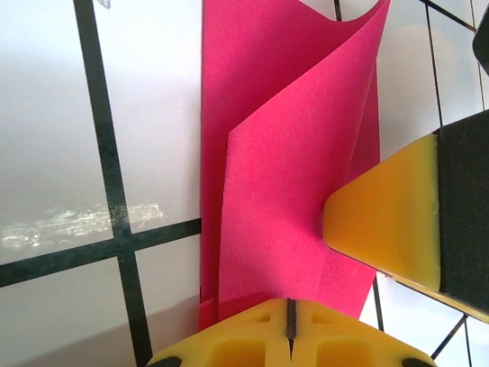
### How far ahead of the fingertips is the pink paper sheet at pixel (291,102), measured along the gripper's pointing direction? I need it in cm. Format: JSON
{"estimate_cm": 3.7}

